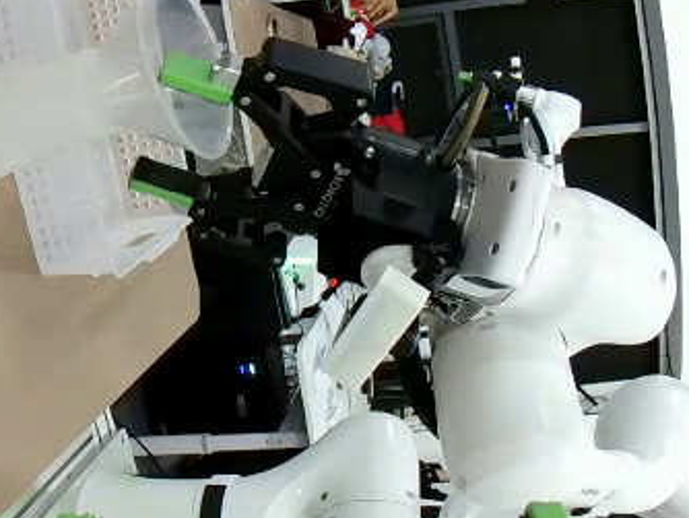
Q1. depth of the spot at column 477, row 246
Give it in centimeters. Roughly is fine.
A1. Approx. 37 cm

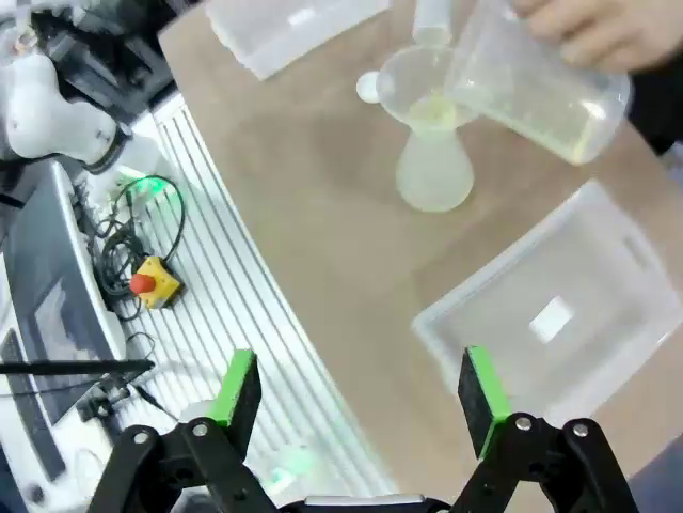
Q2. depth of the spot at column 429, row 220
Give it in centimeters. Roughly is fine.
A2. Approx. 50 cm

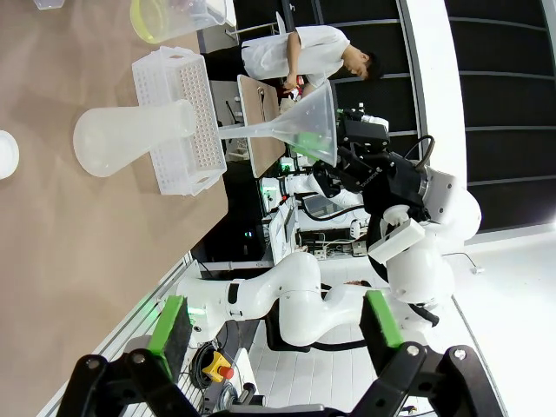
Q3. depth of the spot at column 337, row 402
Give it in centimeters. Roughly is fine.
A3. Approx. 239 cm

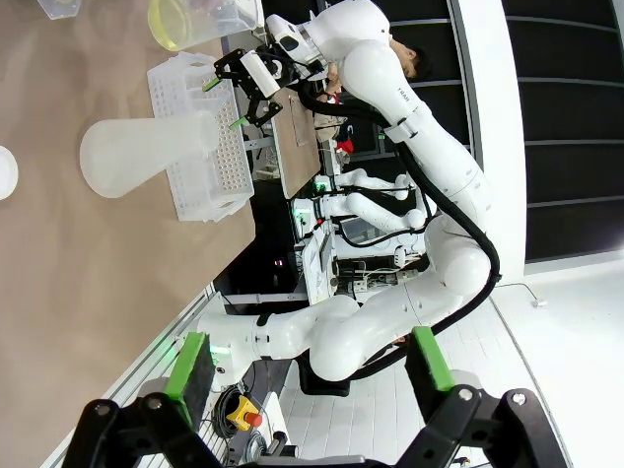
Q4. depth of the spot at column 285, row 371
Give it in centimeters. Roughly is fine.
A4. Approx. 334 cm

